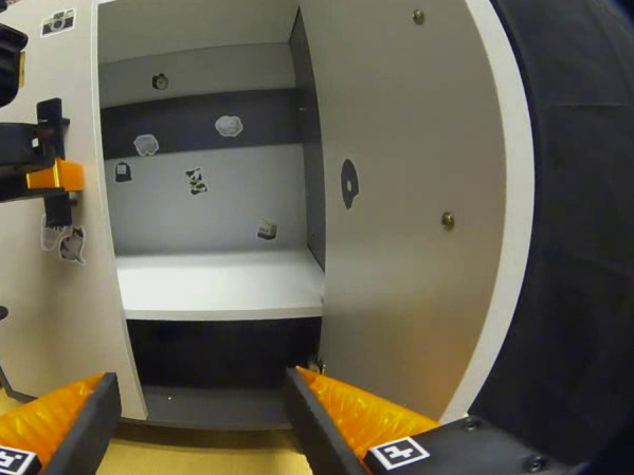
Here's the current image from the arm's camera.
So how far away from us is the spot at pixel x=307, y=26 in this picture? Report lengths in inches.
Answer:
Approx. 11.8 in
I want to know how far the spot at pixel x=41, y=366 is from the camera. Report lengths in inches.
Answer:
Approx. 12.6 in
Can you tell if the spot at pixel x=130, y=143 is more than 10 in away from the camera? Write 1 for yes and 0 for no.
Answer:
1
Give the depth of the spot at pixel x=143, y=289 relative to the camera. Report lengths in inches.
Answer:
Approx. 16.3 in
Estimate the camera's range to the spot at pixel x=238, y=186. Report lengths in inches.
Answer:
Approx. 23.9 in
Estimate depth: the spot at pixel x=347, y=132. Report lengths in inches.
Answer:
Approx. 10.1 in
